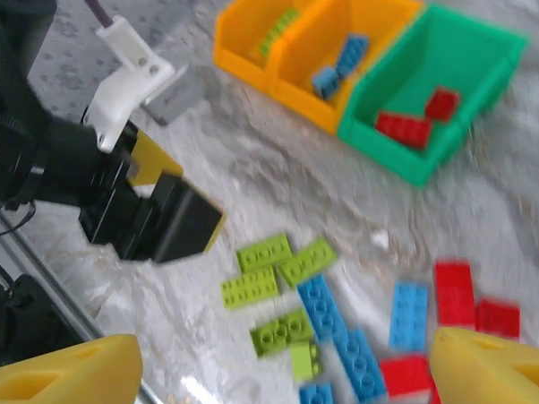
Which way, left or right, should the small blue brick located at [356, 357] be dragged across the image to reach the green open-top plastic bin located at [452, 51]?
right
which way from the red rectangular plastic brick located at [406, 373] is the gripper in the image, left or right?
left
In the frame, which way do you look from the green open-top plastic bin located at [452, 51] to find the small blue brick located at [356, 357]: down or up?
down
